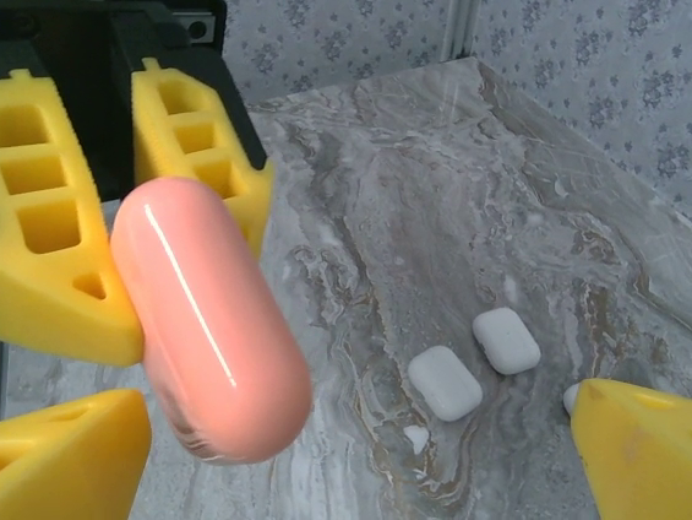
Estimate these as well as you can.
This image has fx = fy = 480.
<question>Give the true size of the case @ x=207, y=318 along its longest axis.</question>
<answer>That's around 2.1 inches.</answer>
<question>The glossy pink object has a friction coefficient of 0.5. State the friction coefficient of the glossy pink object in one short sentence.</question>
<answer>The friction coefficient of the glossy pink object is 0.5.</answer>
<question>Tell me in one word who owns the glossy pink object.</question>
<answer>Unknown</answer>
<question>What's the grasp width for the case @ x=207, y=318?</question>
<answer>Somewhere near 1.0 inches.</answer>
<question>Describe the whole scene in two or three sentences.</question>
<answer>Yellow gripper fingers surround a glossy pink, rounded object in the foreground. Behind it is a grey marble-patterned surface with a few small white rounded objects on it. The walls in the background have a floral pattern.</answer>
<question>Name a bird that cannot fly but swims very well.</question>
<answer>A penguin</answer>
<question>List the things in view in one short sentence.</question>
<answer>There are yellow gripper fingers, a glossy pink rounded object, small white rounded objects, a marbled surface and floral-patterned walls.</answer>
